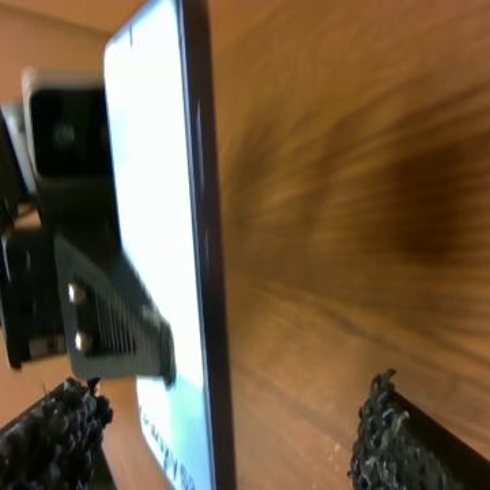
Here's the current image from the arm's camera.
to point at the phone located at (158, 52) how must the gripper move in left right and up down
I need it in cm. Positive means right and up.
(-2.0, +6.9)
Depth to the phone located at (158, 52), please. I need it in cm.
11.4
